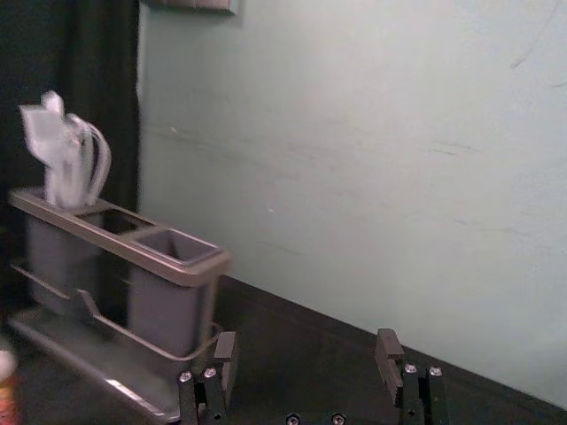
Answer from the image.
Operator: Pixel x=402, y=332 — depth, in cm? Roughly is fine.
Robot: The depth is 81 centimeters.
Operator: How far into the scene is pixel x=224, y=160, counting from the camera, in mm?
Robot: I'd say 899 millimeters.
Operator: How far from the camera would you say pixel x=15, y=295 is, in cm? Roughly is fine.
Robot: I'd say 44 centimeters.
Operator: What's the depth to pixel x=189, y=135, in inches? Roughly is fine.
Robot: 36 inches, roughly.
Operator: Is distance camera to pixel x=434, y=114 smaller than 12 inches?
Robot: no
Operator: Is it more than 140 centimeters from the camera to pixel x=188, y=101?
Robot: no
